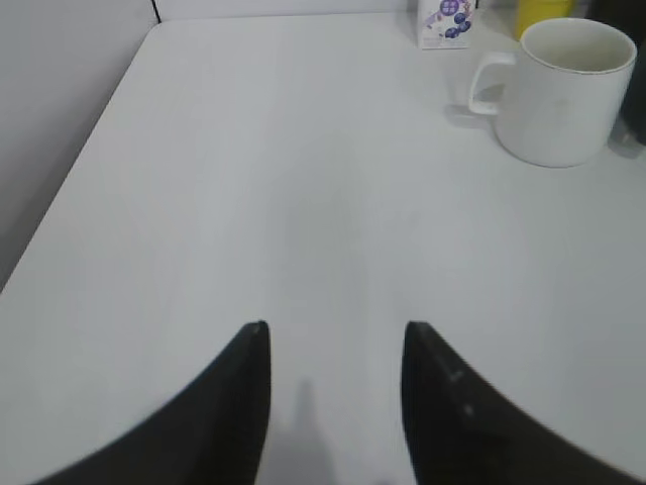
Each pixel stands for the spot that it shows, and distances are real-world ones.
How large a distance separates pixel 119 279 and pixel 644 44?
45.7 centimetres

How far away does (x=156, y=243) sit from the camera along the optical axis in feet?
1.217

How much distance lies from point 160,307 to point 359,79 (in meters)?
0.309

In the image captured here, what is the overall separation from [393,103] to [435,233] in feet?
0.560

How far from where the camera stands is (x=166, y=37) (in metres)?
0.588

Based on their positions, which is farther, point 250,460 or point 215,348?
point 215,348

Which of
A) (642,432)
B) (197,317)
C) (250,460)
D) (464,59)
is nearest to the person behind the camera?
(250,460)

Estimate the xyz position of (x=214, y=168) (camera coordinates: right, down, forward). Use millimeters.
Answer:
(-93, -49, 426)

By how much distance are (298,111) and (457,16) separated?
0.654 feet

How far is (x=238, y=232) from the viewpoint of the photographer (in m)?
0.374

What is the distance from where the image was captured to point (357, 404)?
281mm

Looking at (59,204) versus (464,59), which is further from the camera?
(464,59)

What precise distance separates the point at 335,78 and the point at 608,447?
1.293ft

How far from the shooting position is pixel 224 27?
600 millimetres

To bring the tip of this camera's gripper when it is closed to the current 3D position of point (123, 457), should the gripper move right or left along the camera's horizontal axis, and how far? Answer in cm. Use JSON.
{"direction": "left", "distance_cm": 2.9}

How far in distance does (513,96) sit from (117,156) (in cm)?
33.9

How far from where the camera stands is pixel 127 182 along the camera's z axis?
41.8cm

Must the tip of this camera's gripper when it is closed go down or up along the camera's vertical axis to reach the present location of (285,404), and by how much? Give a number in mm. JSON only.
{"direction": "down", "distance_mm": 70}

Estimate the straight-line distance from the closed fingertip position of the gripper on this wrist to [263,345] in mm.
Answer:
19

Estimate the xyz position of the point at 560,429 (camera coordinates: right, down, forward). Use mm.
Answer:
(126, 108, 266)

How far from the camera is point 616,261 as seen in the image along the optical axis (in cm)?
33.8

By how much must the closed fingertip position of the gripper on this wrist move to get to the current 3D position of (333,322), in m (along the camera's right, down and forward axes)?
(0.004, 0.030, 0.197)

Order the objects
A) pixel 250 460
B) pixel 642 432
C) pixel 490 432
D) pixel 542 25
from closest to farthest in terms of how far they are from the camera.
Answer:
pixel 490 432 < pixel 250 460 < pixel 642 432 < pixel 542 25

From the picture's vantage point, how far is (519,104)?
39.3 cm

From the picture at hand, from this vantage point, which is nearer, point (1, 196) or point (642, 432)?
point (642, 432)

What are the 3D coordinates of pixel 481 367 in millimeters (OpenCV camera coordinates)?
(93, 83, 292)

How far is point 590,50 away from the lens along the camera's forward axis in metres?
0.403
